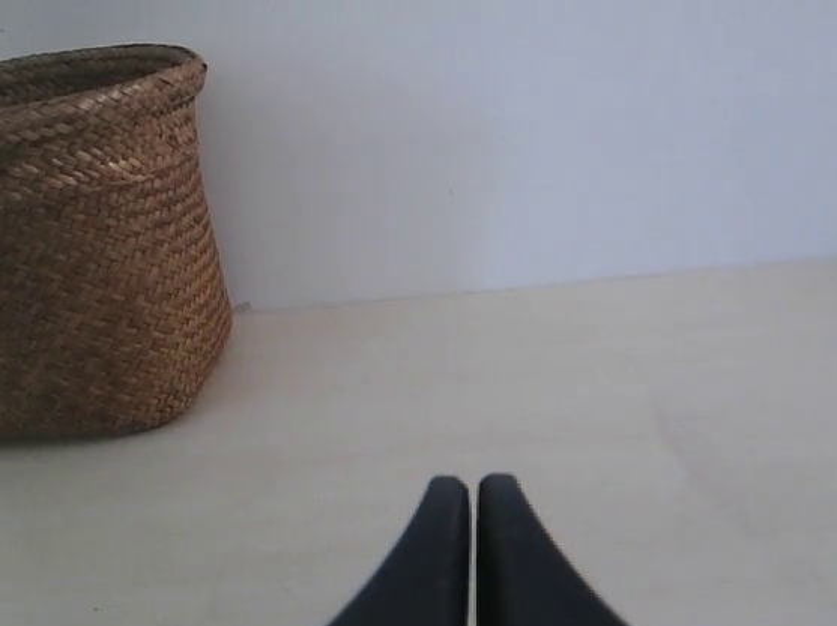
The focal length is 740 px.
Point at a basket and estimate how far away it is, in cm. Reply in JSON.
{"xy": [114, 306], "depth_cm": 48.2}
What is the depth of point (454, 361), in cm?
58.8
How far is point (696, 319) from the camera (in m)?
0.614
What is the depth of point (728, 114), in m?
0.614
